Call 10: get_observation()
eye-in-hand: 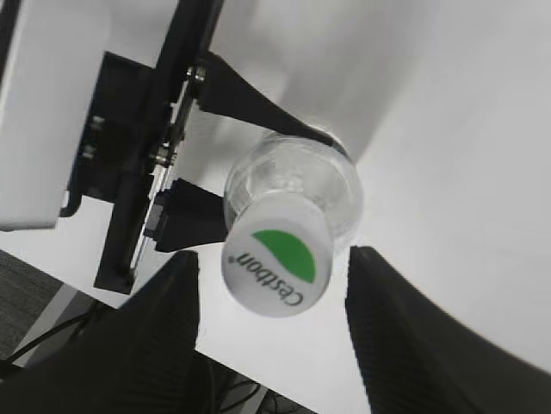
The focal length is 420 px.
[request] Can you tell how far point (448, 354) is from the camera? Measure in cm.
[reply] 7.0cm.
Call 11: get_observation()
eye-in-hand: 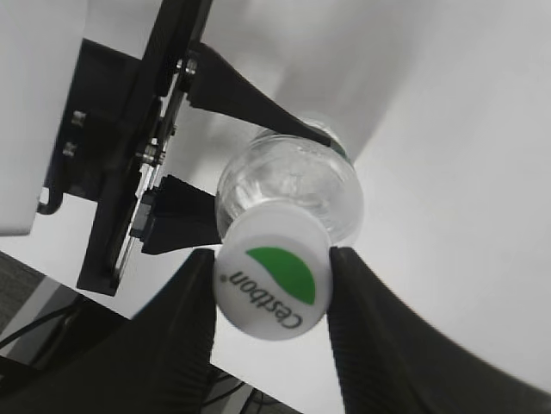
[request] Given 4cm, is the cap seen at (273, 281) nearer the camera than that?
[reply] No.
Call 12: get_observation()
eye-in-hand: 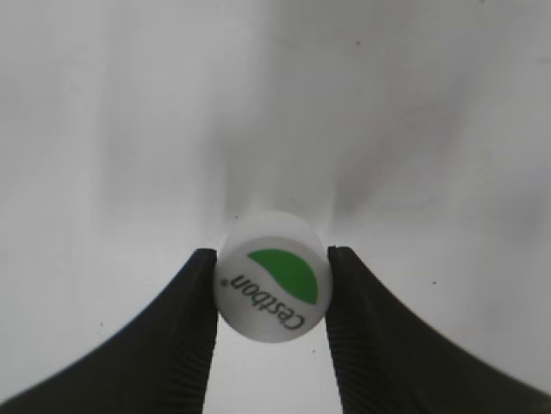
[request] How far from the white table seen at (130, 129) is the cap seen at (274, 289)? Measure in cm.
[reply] 7.0cm.
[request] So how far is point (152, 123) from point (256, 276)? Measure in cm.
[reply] 6.2cm.
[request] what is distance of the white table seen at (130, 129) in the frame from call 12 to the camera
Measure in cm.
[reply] 13.5cm.
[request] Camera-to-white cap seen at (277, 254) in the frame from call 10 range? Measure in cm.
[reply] 10.8cm.
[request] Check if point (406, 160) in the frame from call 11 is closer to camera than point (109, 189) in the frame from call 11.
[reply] No.
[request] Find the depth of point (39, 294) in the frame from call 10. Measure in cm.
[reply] 121.4cm.
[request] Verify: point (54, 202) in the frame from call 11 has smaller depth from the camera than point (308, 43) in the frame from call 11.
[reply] Yes.
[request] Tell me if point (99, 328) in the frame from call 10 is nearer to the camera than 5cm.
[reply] No.
